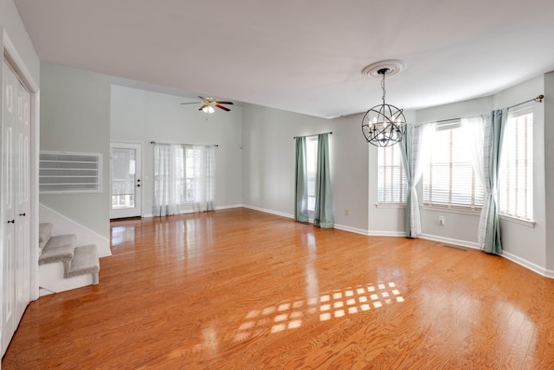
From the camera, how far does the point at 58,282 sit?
2.89 m

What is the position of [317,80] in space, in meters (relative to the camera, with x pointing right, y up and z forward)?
(0.52, 1.36, 3.42)

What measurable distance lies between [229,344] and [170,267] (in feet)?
6.33

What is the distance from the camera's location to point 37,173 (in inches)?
105

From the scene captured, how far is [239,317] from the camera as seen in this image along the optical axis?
243cm

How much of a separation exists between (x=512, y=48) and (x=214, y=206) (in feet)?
25.2

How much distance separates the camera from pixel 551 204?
3.27m

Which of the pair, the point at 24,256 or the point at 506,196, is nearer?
the point at 24,256

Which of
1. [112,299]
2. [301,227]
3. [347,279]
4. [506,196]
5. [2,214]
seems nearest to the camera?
[2,214]

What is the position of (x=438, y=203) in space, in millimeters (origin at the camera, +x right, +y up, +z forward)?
(3032, -350, 4936)

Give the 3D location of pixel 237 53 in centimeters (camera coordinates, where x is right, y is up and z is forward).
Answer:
(-39, 132, 265)

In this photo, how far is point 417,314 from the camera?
97.1 inches

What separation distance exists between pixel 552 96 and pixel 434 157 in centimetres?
188

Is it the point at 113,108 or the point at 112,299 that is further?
the point at 113,108

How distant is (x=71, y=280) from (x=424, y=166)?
18.8 ft

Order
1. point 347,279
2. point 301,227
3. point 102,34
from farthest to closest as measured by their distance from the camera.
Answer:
point 301,227, point 347,279, point 102,34

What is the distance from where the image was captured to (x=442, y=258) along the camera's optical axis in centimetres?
400

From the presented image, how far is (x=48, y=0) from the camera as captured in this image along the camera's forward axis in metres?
1.87

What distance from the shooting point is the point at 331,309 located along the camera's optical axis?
256 centimetres

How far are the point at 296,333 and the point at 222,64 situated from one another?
2.78 m

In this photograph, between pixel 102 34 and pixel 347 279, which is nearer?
pixel 102 34

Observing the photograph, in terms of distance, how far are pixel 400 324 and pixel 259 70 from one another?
9.75ft

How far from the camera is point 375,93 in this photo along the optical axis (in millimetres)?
3977
